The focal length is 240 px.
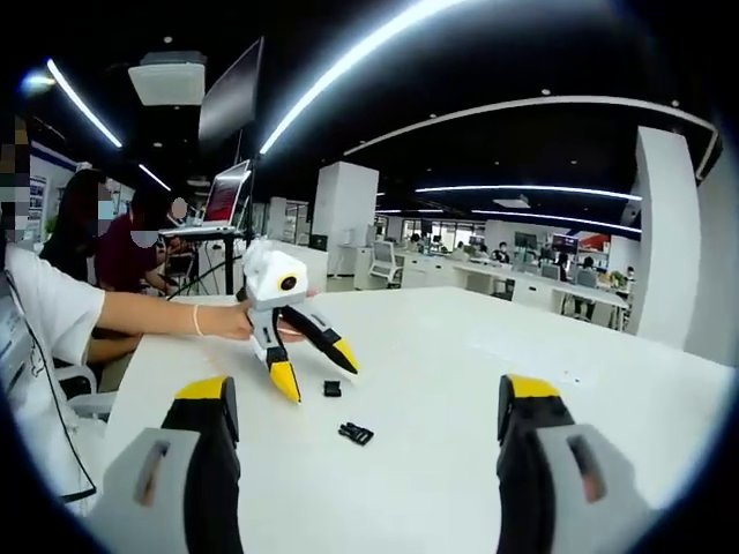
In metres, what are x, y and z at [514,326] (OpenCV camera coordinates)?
(0.395, 0.139, 0.570)

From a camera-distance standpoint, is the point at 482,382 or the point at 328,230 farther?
the point at 328,230

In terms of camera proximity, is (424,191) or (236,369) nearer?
(236,369)

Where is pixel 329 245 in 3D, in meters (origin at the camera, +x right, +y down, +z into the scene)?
(-0.808, -0.609, 4.909)

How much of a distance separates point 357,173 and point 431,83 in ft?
10.152

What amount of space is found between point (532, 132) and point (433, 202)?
8.903 feet

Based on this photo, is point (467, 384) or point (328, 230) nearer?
point (467, 384)

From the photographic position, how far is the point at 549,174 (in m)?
3.165

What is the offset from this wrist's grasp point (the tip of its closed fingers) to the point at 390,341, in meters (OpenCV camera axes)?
(0.029, 0.068, 0.315)

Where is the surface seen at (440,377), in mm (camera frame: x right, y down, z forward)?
(102, 148, 318)

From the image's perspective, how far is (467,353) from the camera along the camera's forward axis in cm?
40.2

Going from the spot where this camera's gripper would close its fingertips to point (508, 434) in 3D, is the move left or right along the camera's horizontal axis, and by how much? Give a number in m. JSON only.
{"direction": "right", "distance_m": 0.042}

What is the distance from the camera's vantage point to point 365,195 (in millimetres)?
5126

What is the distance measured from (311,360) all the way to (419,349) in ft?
0.631

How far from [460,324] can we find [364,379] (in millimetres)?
347

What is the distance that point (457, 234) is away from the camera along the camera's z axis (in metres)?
4.674

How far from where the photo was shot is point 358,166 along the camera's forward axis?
4.971 meters

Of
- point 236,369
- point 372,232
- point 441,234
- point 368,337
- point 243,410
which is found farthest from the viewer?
point 441,234

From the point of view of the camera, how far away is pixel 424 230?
4905 mm

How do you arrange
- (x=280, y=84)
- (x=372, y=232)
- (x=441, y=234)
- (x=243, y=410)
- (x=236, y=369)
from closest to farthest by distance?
(x=243, y=410), (x=236, y=369), (x=280, y=84), (x=372, y=232), (x=441, y=234)

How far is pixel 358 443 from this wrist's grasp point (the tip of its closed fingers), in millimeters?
120

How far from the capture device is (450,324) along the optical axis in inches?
22.15

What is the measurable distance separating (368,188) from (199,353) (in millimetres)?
5263

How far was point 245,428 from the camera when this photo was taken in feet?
0.582

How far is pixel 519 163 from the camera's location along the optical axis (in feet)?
10.695

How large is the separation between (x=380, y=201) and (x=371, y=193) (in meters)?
0.310

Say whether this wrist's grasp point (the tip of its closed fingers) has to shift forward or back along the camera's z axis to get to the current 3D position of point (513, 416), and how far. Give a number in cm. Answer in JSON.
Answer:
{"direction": "back", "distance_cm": 5.7}
